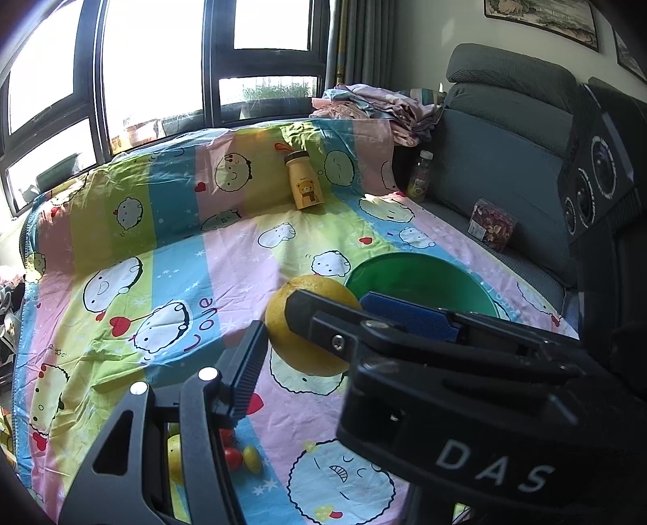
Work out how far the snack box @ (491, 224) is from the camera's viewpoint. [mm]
517 millimetres

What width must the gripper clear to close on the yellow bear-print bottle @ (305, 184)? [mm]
68 millimetres

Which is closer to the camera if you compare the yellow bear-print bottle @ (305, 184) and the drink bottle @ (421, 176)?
the yellow bear-print bottle

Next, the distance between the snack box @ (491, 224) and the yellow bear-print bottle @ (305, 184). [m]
0.471 metres

